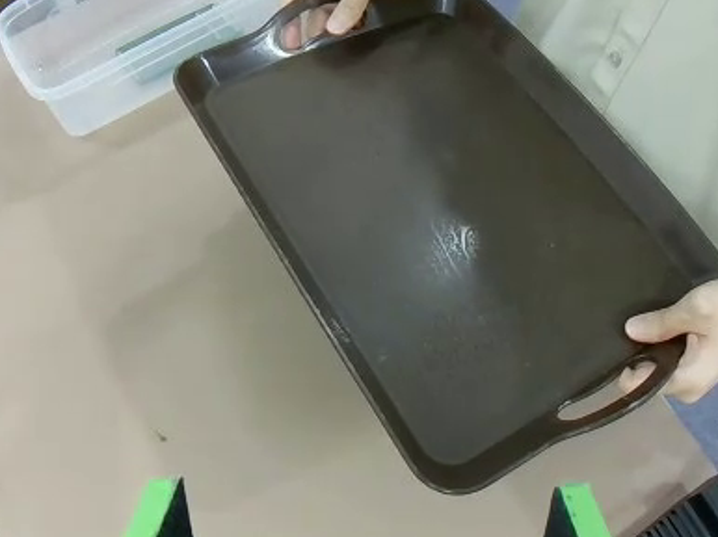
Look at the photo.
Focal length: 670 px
How much distance separates the camera from the spot at pixel (555, 454)? (Unit: meters) Use a full sentence.
=> From where the picture was taken, the spot at pixel (555, 454) is about 0.559 m away.
The spot at pixel (201, 155) — depth? (Unit: meters) Use a full sentence.
=> The camera's distance to the spot at pixel (201, 155) comes out to 0.710 m.
Seen from the camera, which is farther off, the spot at pixel (6, 374) or the spot at pixel (56, 181)? Use a full sentence.
=> Between the spot at pixel (6, 374) and the spot at pixel (56, 181), the one lying at greater depth is the spot at pixel (56, 181).
Is the spot at pixel (614, 335) farther from the camera than the spot at pixel (614, 463)? Return a boolean.
=> false
How far from the camera would you say the spot at pixel (465, 502) is? (Unit: meters) Use a full sentence.
=> The spot at pixel (465, 502) has a depth from the camera of 0.538 m.
